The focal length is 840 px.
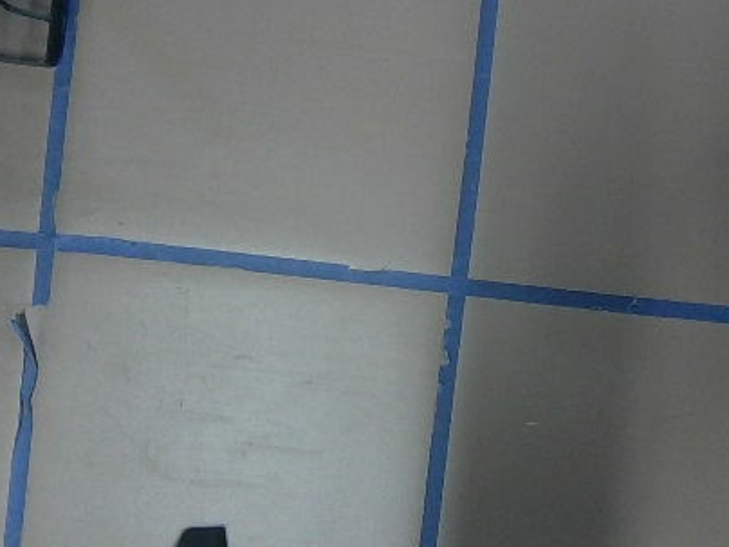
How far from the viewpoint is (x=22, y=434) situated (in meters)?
0.501

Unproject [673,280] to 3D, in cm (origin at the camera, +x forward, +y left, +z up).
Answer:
(46.8, -17.6, -0.4)

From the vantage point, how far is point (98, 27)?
48.8 centimetres

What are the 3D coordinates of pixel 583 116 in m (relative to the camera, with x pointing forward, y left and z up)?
(0.468, -0.125, 0.090)

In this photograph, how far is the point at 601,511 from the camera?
0.477m

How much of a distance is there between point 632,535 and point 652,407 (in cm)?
7.4

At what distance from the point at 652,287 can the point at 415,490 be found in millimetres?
178

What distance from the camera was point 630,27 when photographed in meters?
0.464

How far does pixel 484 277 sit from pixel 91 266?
0.227m

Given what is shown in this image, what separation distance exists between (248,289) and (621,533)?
25.6cm

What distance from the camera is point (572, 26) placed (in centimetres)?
46.7

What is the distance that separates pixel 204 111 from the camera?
0.485m

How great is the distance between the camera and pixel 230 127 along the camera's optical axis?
0.485 meters

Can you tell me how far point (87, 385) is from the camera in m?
0.497

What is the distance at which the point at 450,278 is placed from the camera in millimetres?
478

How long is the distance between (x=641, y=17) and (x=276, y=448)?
1.061 ft

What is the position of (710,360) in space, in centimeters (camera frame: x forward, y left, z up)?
(46.8, -19.7, -4.9)

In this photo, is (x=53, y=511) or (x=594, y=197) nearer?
(x=594, y=197)

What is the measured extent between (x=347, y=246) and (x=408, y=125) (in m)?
0.078
